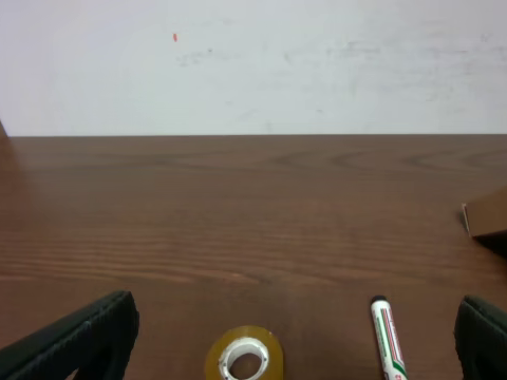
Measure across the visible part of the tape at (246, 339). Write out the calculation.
True size ≈ 5.3 cm
Edges: (208, 353), (282, 353)
Apparent size = 282 - 208 = 74 px
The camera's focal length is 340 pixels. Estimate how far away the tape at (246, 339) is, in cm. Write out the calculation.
Distance from the camera = focal length × true size / apparent size = 340 × 5.3 / 74 = 24.4 cm
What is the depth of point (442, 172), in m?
0.491
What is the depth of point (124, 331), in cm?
9.0
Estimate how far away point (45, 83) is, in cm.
56.8
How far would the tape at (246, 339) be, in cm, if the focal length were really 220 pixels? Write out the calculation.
Distance from the camera = focal length × true size / apparent size = 220 × 5.3 / 74 = 15.8 cm
